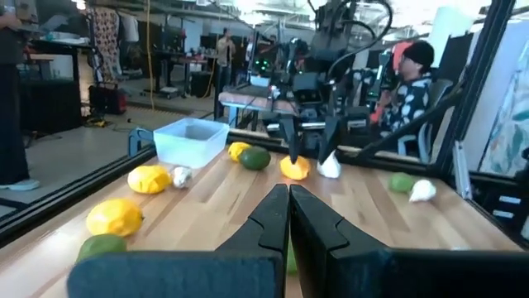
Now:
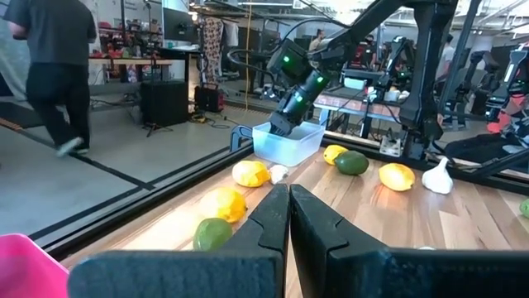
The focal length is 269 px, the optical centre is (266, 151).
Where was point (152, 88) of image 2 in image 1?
[29, 89]
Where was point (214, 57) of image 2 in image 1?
[110, 53]
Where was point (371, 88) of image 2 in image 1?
[275, 85]
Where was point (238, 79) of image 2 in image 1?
[141, 77]
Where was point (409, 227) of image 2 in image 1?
hidden
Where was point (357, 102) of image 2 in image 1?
[263, 99]
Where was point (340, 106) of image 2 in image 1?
[247, 103]
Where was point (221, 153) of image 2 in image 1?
[122, 159]
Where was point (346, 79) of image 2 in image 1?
[252, 77]
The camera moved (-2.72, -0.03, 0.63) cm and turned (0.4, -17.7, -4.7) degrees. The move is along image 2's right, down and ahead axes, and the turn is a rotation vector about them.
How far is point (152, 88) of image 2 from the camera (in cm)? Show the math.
In image 1: (29, 89)
Lens distortion: small
Corrected for the turn = (29, 89) rotated by (-0.4, 17.7, 4.7) degrees = (153, 89)
Disparity in x = 153 - 152 = 1 px, too small to triangulate
Depth by eye ≈ 340.2 cm
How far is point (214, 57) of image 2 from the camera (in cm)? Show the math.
In image 1: (110, 53)
Lens distortion: small
Corrected for the turn = (110, 53) rotated by (-0.4, 17.7, 4.7) degrees = (214, 58)
Disparity in y = 58 - 57 = 1 px, too small to triangulate
Depth by eye ≈ 492.1 cm
